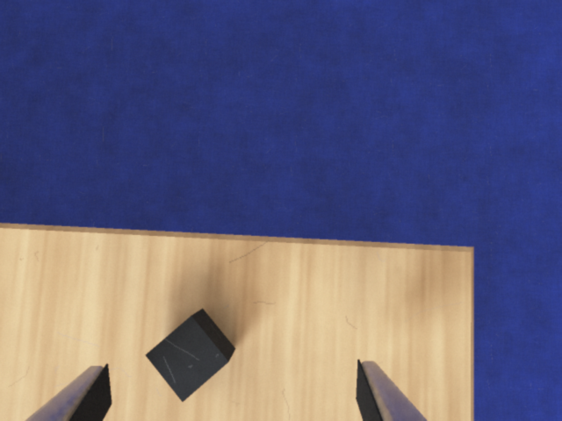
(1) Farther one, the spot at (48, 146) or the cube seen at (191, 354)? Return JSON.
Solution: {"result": "spot at (48, 146)"}
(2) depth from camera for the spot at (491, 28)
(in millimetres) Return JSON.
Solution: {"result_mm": 836}
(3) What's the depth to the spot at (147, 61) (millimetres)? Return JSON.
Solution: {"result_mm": 833}
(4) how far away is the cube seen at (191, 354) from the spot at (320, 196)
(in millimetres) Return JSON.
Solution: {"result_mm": 684}
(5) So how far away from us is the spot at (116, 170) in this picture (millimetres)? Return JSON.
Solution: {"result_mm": 809}
